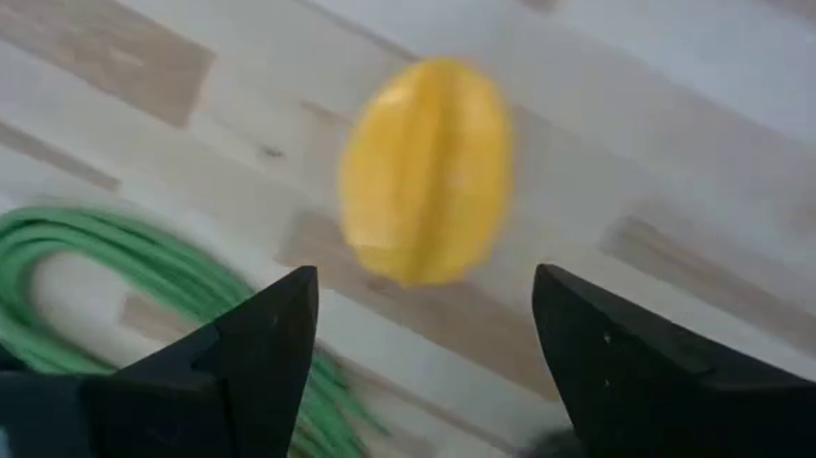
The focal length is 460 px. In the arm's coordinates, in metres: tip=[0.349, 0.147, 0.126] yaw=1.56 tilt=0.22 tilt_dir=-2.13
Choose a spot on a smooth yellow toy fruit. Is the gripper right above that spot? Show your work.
Smooth yellow toy fruit: pixel (424, 174)
Going straight down, the gripper lands at: (448, 206)
Gap right in the picture ≈ -0.009 m
Gap up in the picture ≈ 0.013 m
Picture right, in the arm's axes = (cos(yaw), sin(yaw)) = (cos(1.56), sin(1.56)) = (0.011, 1.000)
Picture up, in the arm's axes = (-sin(yaw), cos(yaw)) = (-1.000, 0.011)
Move = gap right × picture right + gap up × picture up = -0.009 × (0.011, 1.000) + 0.013 × (-1.000, 0.011) = (-0.013, -0.009) m
New position = tip + move = (0.349, 0.147) + (-0.013, -0.009) = (0.336, 0.138) m
Distance to move = √((-0.013)² + (-0.009)²) = 0.016 m
Lined up (within 0.02 m)? 0.016 < 0.02, so yes
